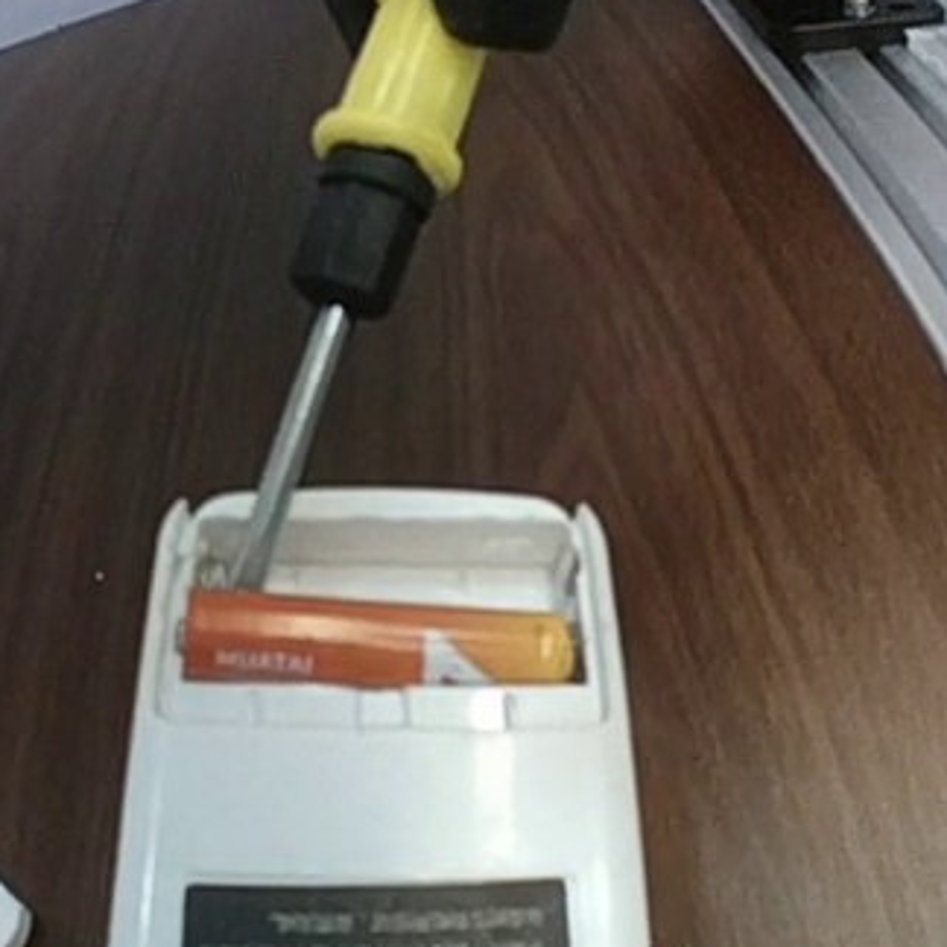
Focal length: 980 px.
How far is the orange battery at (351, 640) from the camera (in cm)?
10.9
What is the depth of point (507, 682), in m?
0.10
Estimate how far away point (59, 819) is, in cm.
17.9
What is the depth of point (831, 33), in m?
0.28
